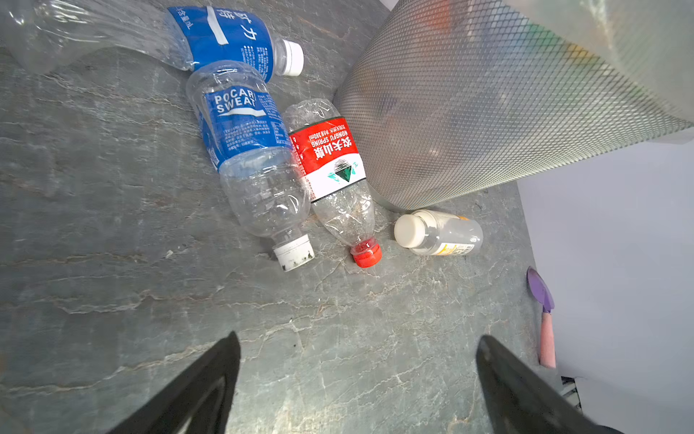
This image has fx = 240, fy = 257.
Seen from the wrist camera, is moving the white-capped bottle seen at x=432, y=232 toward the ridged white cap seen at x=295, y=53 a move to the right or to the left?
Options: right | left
left
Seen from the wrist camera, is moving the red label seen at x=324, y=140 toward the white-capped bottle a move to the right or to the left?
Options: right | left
right
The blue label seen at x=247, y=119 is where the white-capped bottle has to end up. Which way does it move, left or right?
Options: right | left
left
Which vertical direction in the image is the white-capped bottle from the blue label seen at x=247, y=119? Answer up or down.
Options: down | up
down
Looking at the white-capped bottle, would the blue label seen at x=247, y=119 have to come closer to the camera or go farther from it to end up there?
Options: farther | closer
farther
